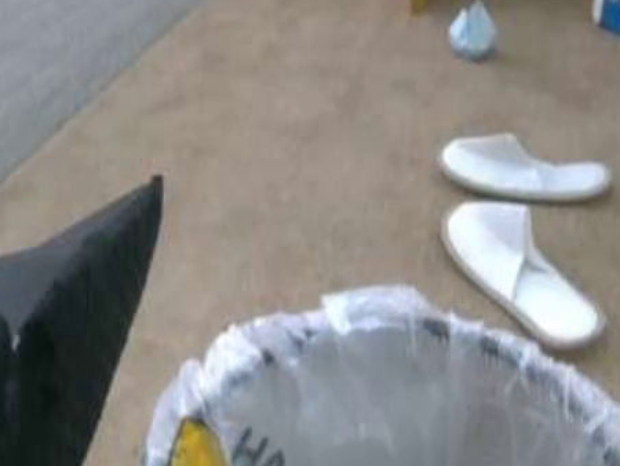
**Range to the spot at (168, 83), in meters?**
1.35 m

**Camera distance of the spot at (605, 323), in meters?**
0.75 m

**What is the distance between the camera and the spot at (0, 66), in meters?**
1.49 m

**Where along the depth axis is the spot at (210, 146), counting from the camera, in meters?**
1.15 m

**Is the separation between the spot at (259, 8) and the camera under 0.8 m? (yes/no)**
no

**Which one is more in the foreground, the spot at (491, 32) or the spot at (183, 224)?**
the spot at (183, 224)

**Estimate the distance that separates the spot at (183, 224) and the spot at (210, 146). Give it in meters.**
0.19 m

